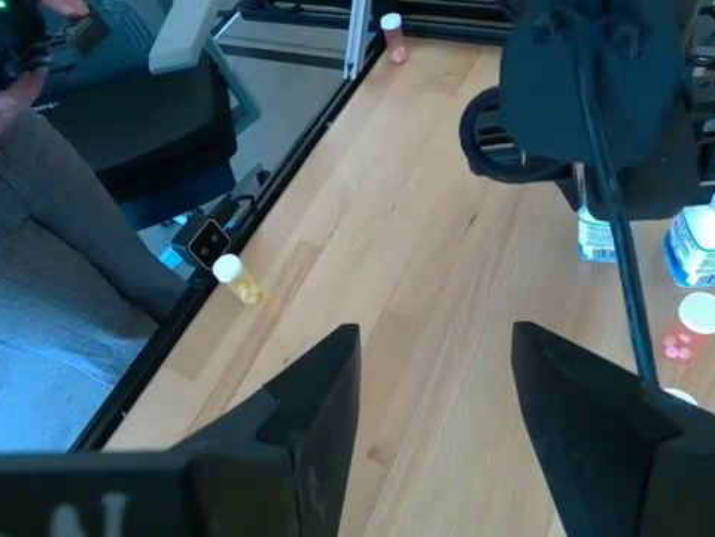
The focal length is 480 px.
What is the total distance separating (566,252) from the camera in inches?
15.77

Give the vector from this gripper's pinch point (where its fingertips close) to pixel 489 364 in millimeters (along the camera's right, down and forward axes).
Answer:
(83, 57, 260)

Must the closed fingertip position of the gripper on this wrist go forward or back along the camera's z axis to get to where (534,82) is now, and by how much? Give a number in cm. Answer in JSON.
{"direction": "forward", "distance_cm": 6.3}

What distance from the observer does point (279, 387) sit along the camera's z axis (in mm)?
76

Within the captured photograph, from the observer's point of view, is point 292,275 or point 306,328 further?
point 292,275

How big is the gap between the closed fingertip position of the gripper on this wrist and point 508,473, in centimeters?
26.3

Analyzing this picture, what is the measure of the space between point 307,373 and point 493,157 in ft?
0.793

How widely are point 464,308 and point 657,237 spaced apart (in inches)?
6.85

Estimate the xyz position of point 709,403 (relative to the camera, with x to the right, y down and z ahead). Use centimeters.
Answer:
(24.1, 9.3, 31.0)

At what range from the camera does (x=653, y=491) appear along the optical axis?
0.058 m

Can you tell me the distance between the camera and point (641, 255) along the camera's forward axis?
0.380 meters

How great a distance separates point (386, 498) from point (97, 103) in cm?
116.3

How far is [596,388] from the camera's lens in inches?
2.81

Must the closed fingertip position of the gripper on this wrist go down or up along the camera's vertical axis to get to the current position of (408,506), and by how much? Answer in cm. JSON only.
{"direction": "down", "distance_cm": 14.6}

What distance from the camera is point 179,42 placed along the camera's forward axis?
97.2 cm

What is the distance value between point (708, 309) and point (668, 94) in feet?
0.631

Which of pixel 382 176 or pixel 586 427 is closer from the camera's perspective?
pixel 586 427

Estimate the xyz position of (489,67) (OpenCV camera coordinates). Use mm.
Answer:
(176, -267, 627)

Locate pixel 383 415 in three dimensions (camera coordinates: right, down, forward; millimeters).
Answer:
(23, 125, 413)

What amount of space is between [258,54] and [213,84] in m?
1.326

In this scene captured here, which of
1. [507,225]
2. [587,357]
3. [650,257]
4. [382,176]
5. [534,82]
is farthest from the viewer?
[382,176]

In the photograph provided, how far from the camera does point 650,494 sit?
0.058 meters

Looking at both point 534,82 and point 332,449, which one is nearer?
point 332,449

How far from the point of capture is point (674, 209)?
0.221m

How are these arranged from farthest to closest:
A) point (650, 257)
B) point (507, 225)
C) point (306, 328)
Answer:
point (306, 328) → point (507, 225) → point (650, 257)

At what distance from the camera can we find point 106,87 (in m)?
1.186

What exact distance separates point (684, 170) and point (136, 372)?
19.57 inches
